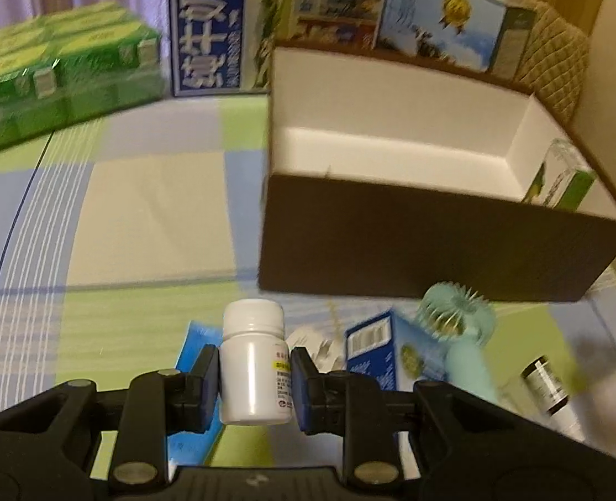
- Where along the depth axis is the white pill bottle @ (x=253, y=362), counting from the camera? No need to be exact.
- 5 inches
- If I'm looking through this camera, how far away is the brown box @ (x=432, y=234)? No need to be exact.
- 11 inches
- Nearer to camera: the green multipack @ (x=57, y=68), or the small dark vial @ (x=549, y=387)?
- The small dark vial
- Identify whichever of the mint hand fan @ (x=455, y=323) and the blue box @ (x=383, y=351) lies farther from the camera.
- The mint hand fan
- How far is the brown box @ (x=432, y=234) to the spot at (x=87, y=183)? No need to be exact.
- 13 inches
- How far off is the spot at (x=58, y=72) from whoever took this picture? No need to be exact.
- 15 inches
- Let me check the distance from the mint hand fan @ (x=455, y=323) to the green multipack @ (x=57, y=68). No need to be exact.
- 19 inches
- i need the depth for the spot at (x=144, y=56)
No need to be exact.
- 17 inches
